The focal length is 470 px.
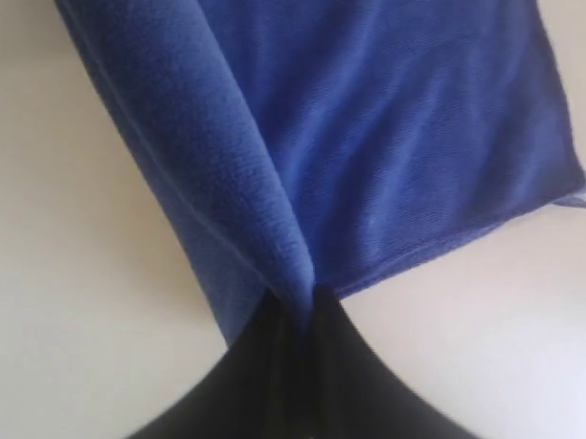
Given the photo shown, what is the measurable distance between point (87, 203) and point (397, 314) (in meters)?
0.154

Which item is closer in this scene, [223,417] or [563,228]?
[223,417]

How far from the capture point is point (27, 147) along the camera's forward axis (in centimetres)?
19.2

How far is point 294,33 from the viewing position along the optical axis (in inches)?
8.56

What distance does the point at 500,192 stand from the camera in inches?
9.55

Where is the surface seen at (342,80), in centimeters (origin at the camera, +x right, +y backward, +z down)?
(2.3, -22.1, -6.6)

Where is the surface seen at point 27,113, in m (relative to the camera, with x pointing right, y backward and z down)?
(-0.107, -0.191, -0.043)

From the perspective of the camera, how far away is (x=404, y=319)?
24.1 cm

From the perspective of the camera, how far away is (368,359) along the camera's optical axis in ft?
0.276

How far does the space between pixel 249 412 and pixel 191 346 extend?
152mm

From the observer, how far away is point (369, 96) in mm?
227

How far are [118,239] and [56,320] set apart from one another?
0.130ft

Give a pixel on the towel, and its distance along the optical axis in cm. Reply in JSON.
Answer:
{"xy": [394, 130], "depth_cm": 22.8}

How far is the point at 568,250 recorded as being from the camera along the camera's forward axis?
26.8 cm

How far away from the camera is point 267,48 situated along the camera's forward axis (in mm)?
214

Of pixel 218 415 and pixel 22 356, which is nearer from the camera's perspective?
pixel 218 415

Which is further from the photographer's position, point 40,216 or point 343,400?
point 40,216

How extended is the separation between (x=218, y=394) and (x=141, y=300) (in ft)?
0.470
